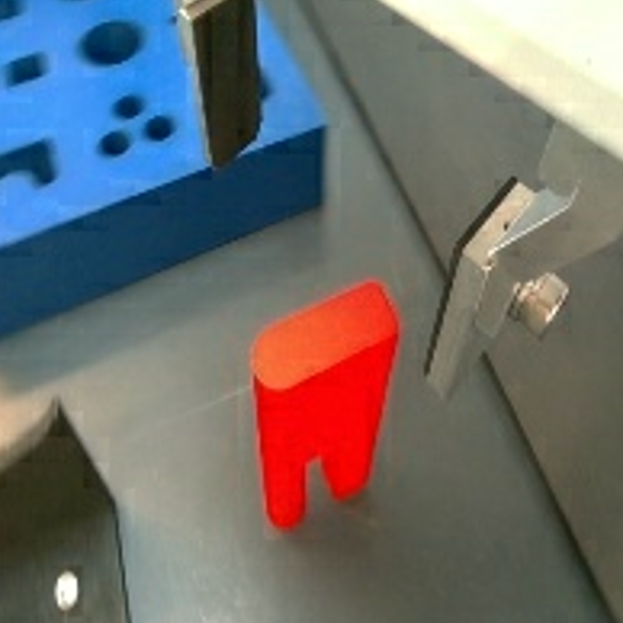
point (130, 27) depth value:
14in.
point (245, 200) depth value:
12in.
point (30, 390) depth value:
11in.
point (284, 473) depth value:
8in.
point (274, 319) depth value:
12in.
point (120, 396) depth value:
11in.
